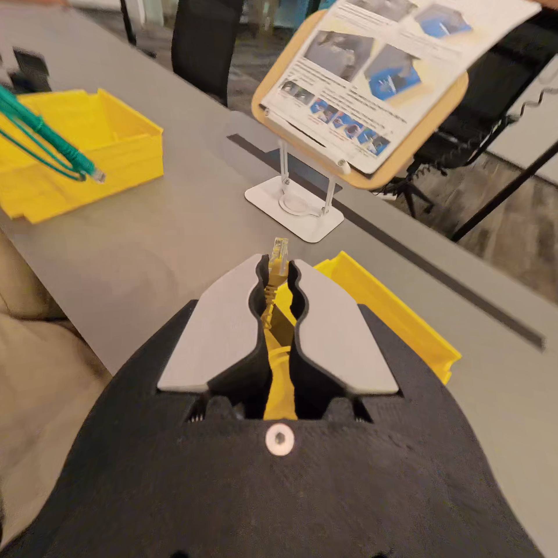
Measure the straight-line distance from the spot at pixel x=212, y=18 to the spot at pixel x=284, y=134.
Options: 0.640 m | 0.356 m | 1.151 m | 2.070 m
1.151 m
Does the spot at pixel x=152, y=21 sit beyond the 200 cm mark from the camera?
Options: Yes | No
Yes
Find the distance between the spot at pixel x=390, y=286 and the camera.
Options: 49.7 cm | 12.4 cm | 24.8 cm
49.7 cm
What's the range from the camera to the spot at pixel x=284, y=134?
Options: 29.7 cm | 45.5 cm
45.5 cm
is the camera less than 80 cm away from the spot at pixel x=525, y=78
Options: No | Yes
No
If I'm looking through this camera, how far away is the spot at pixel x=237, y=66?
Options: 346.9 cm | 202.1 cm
346.9 cm
